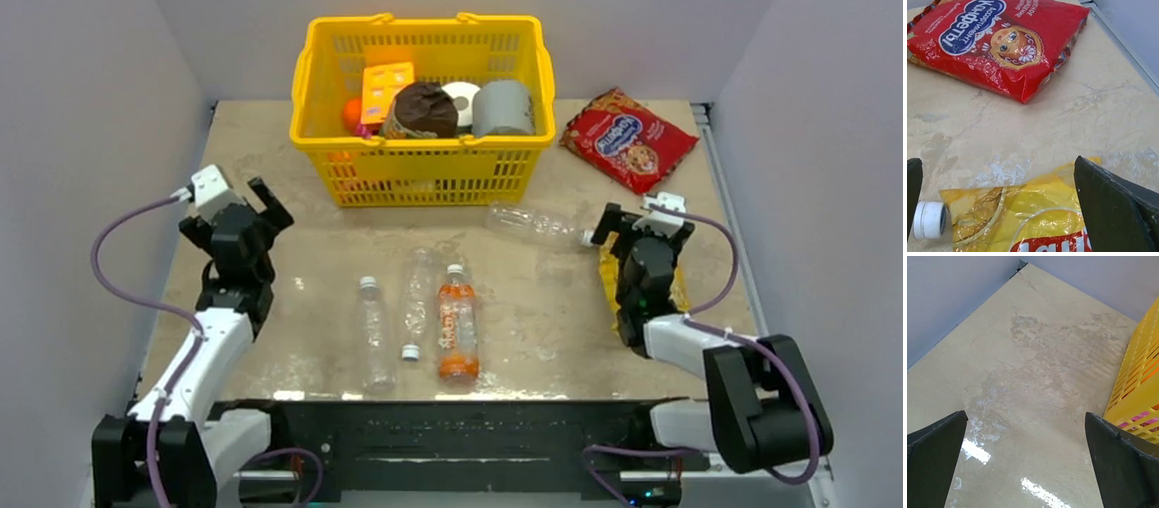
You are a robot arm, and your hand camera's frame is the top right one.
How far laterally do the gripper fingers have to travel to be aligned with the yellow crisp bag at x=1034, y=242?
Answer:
Right 29 millimetres
